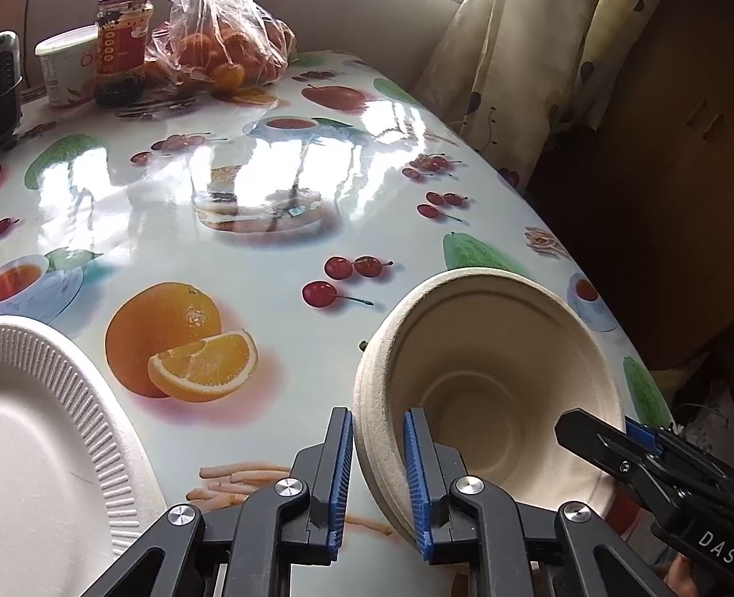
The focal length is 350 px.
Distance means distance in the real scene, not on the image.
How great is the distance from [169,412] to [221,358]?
1.50 inches

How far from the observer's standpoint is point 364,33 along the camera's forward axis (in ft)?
1.871

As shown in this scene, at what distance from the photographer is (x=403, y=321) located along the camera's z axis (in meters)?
0.134

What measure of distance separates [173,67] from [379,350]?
0.406m

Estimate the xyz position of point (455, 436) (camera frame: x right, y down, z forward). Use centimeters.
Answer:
(4.4, 6.8, 16.3)

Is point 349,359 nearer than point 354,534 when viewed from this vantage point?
No

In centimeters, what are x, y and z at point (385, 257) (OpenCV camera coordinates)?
(1.3, -2.8, 24.2)

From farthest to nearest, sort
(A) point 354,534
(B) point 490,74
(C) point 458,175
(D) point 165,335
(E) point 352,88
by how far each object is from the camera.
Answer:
(B) point 490,74 → (E) point 352,88 → (C) point 458,175 → (D) point 165,335 → (A) point 354,534

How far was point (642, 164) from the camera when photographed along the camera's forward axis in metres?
0.670

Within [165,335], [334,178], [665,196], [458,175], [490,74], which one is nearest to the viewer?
[165,335]

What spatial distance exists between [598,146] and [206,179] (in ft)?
3.239

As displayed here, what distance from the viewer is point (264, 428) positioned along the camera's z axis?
14.8cm

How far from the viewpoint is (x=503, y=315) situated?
16.5cm

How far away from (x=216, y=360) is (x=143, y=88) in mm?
366

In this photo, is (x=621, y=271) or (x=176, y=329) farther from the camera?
(x=621, y=271)

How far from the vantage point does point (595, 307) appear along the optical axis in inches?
11.47

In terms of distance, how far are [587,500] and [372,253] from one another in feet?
0.646

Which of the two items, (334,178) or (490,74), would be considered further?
(490,74)

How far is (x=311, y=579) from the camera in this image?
0.366 feet

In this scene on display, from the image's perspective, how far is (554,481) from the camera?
13.7 cm

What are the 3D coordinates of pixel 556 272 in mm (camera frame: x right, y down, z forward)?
(178, -27, 299)

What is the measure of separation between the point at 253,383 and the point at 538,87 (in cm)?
60.4

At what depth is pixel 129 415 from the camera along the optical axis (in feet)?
0.420
